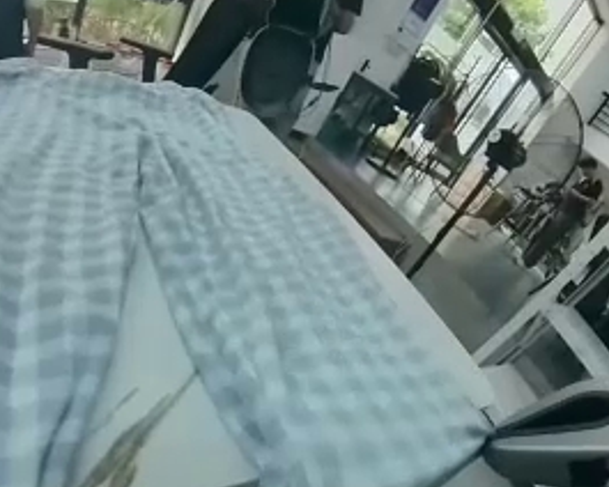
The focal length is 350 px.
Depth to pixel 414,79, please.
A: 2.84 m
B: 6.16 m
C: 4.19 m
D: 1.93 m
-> C
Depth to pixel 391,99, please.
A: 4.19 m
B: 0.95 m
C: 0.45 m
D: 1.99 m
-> A
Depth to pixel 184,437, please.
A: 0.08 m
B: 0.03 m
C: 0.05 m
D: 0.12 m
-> D
